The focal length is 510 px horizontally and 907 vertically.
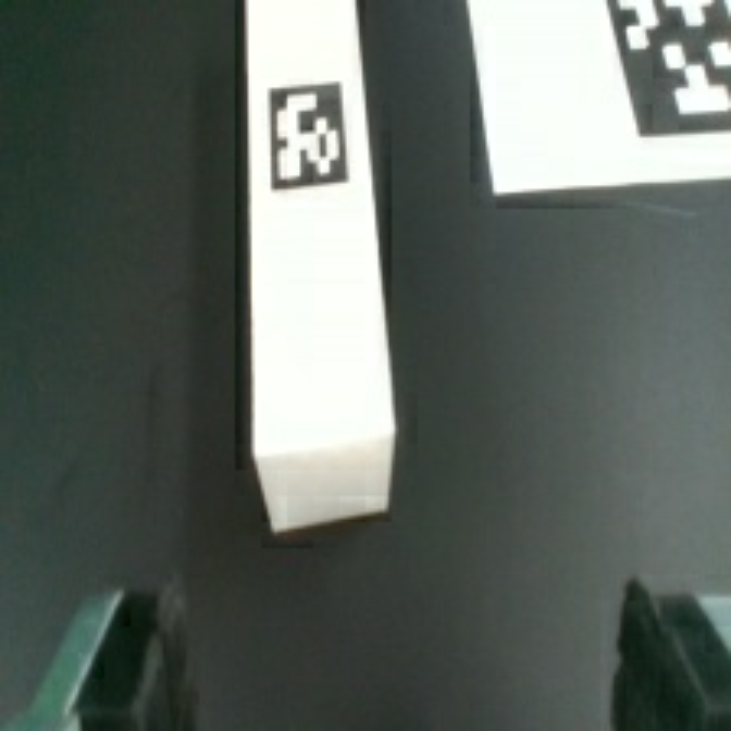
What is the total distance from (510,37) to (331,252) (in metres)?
0.102

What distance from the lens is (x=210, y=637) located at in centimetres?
12.9

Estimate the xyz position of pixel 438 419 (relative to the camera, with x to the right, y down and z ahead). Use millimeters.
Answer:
(19, 10, 147)

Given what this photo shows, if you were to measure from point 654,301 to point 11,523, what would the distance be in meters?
0.186

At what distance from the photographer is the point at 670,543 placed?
5.47 inches

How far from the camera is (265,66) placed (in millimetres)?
142

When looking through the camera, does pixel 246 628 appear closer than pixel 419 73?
Yes

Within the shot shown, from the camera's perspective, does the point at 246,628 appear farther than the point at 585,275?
No

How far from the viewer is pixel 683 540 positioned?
0.139 m

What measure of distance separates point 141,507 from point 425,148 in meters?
0.107

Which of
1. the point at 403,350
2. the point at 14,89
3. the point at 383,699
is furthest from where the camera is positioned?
the point at 14,89

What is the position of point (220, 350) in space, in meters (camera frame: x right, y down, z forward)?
(-0.044, -0.001, 0.151)

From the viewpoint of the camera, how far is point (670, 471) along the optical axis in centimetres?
14.5

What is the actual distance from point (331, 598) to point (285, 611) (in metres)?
0.012

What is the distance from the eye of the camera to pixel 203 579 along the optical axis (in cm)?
13.3

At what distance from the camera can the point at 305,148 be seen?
0.440 feet

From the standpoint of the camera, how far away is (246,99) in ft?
0.584

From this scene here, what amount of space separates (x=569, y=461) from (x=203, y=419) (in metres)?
0.103

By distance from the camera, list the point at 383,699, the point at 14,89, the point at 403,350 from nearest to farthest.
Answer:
the point at 383,699 → the point at 403,350 → the point at 14,89

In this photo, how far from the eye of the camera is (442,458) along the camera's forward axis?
0.472 ft

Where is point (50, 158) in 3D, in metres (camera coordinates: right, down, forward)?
(-0.104, -0.037, 0.168)

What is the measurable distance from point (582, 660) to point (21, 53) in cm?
21.0

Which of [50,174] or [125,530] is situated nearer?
[125,530]
